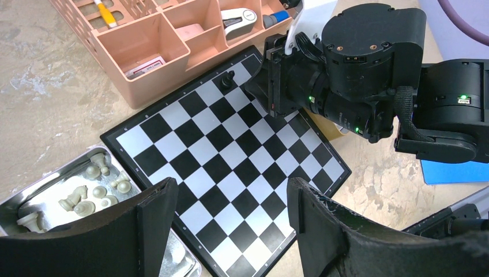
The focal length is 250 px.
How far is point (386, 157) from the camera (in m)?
0.497
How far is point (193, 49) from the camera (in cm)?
36.8
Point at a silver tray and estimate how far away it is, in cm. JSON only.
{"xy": [36, 199], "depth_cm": 27.6}
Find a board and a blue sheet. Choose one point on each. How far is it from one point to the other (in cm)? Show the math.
Board: at (204, 138), depth: about 35.4 cm
Blue sheet: at (442, 173), depth: about 54.2 cm
Offset in the image plane: about 49.8 cm
Depth offset = 54.2 - 35.4 = 18.8 cm
Distance = sqrt(offset in the image plane^2 + depth offset^2) = sqrt(49.8^2 + 18.8^2) = 53.2 cm
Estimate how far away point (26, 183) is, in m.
0.283
